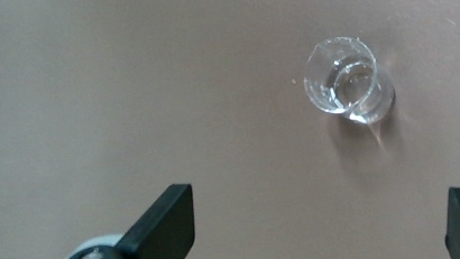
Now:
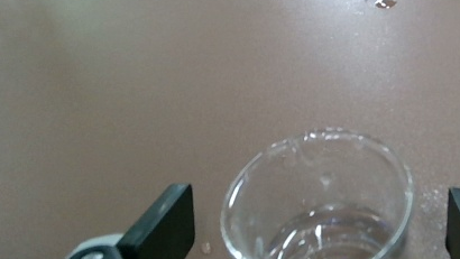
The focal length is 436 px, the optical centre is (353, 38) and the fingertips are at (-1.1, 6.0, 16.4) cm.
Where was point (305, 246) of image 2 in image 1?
[342, 76]
